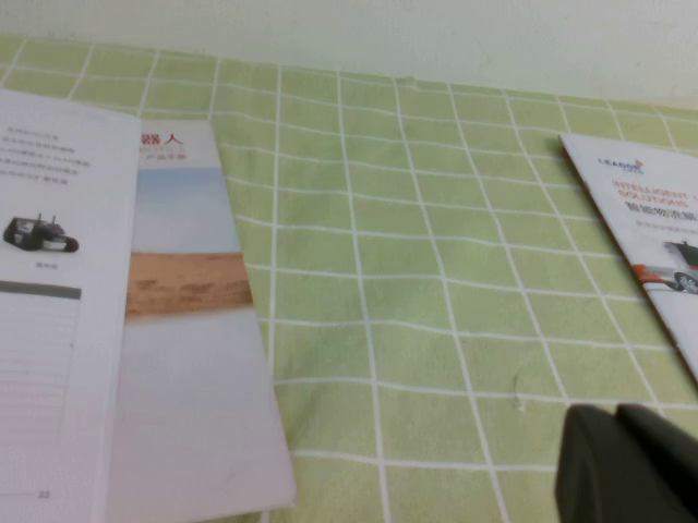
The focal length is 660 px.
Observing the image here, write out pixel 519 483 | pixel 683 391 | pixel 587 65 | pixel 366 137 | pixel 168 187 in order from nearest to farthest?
pixel 519 483 < pixel 683 391 < pixel 168 187 < pixel 366 137 < pixel 587 65

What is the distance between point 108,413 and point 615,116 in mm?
551

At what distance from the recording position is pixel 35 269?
31.9 centimetres

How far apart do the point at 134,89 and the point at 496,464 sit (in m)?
0.373

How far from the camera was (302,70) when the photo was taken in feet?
1.910

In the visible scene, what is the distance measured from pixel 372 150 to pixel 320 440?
0.271 meters

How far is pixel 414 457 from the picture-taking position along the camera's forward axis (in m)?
0.292

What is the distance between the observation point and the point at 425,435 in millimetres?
302

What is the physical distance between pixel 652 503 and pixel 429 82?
571 mm

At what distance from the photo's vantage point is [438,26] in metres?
0.584

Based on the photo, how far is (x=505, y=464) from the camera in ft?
0.981

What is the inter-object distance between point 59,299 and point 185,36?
1.063 ft

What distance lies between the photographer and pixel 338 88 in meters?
0.570

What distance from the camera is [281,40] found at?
1.872 ft

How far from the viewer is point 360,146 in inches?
19.74

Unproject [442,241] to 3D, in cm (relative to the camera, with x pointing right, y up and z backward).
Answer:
(6.1, 2.3, -42.4)

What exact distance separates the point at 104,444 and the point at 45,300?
0.275 feet

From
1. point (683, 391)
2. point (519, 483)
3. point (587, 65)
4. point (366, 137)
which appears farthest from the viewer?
point (587, 65)

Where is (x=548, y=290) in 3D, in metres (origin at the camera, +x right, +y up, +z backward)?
(0.123, -0.008, -0.405)

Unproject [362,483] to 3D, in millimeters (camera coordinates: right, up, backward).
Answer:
(7, -86, -276)

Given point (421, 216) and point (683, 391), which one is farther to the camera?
point (421, 216)

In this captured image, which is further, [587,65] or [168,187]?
[587,65]

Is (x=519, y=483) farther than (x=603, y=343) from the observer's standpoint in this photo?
No
